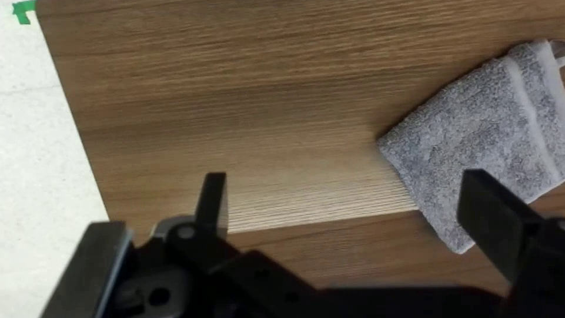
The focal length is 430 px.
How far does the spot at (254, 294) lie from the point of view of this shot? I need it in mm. It's about 85 mm away.
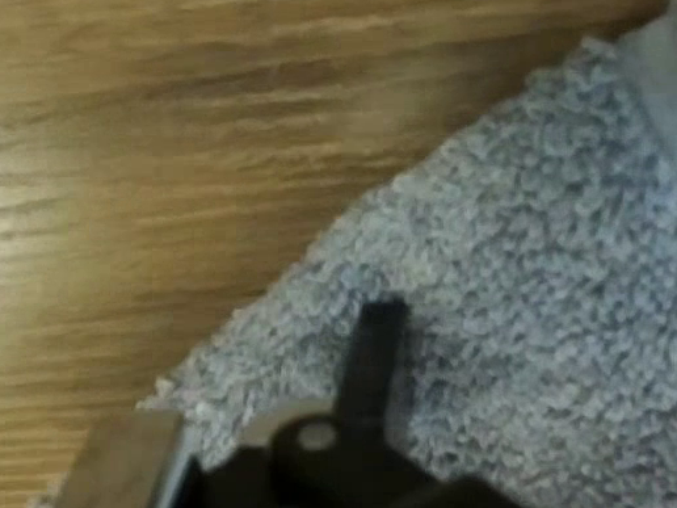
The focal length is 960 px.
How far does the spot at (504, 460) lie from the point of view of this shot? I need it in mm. It's about 164 mm away.
